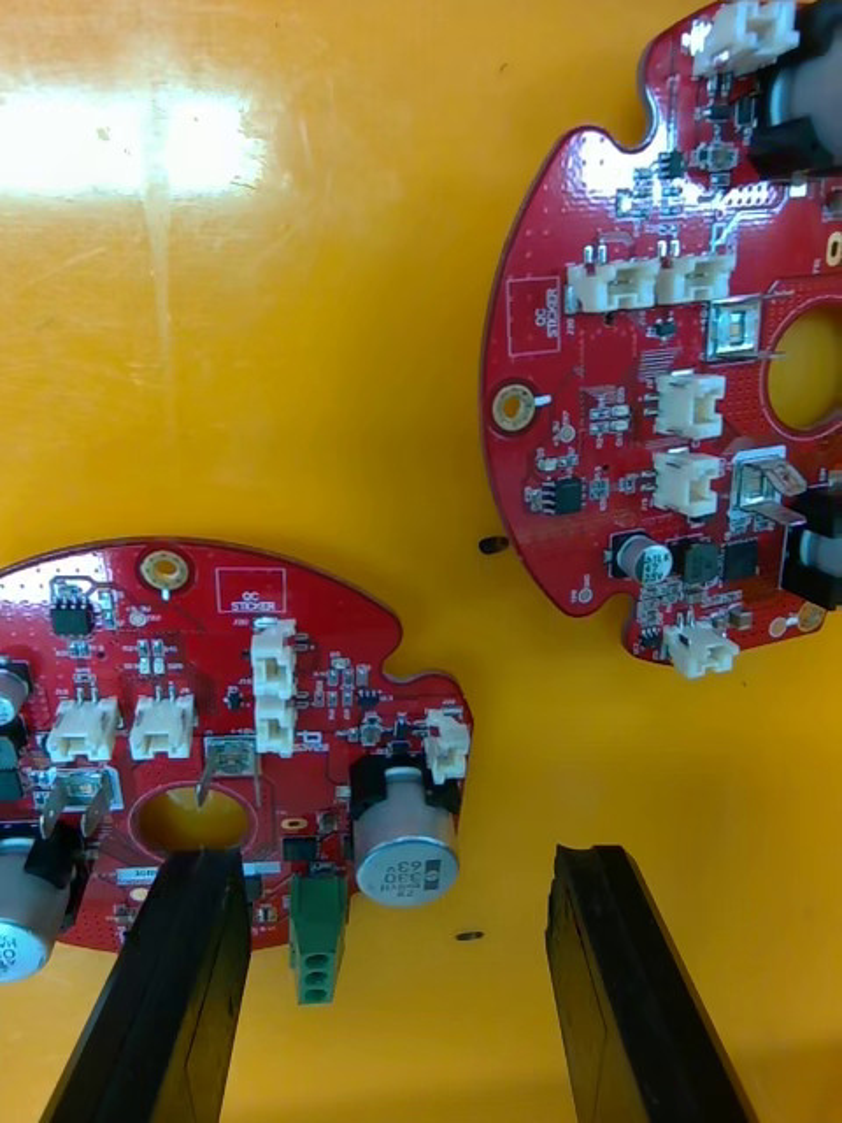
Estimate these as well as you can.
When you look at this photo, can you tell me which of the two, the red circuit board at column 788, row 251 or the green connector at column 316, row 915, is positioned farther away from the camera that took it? green connector
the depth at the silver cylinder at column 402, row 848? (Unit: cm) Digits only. 10.1
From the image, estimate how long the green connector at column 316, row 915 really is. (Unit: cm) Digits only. 2.2
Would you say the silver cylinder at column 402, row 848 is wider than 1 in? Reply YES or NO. NO
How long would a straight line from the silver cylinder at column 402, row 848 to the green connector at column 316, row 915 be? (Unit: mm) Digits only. 34
